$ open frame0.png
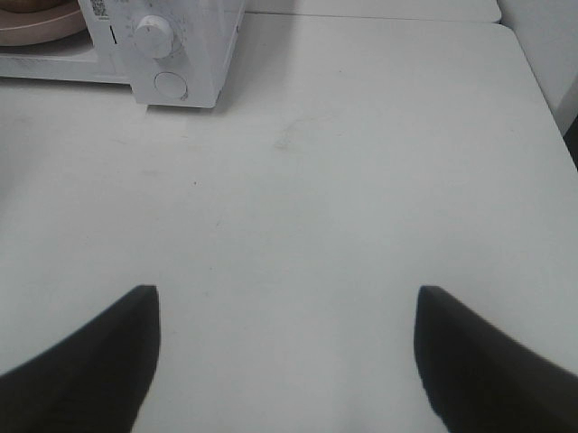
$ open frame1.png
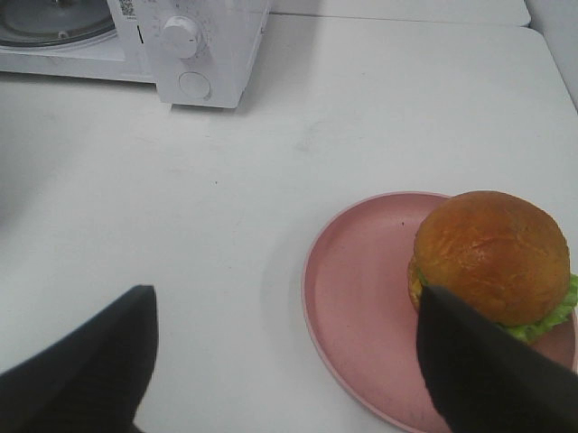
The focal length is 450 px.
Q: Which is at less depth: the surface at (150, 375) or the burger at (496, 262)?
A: the surface at (150, 375)
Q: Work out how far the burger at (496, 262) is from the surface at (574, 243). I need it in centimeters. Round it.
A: 18 cm
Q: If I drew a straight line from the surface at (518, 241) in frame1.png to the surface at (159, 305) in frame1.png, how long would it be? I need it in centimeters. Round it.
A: 28 cm
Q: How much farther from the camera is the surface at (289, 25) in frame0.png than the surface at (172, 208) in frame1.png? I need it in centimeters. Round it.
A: 21 cm
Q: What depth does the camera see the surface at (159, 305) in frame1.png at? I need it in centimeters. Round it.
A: 39 cm
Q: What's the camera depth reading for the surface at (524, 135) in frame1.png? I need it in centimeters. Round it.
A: 52 cm
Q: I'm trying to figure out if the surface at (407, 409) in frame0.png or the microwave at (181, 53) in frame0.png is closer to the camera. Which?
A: the surface at (407, 409) in frame0.png
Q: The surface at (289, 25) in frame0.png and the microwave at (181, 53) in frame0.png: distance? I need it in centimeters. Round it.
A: 25 cm
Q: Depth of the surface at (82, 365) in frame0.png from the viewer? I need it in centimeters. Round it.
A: 8 cm
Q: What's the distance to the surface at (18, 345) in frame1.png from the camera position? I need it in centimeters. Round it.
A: 37 cm
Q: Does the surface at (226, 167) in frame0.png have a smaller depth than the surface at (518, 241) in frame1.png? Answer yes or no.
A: no
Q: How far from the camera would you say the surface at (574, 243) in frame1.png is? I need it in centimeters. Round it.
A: 42 cm
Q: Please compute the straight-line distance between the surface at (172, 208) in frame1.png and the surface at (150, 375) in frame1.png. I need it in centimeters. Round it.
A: 35 cm
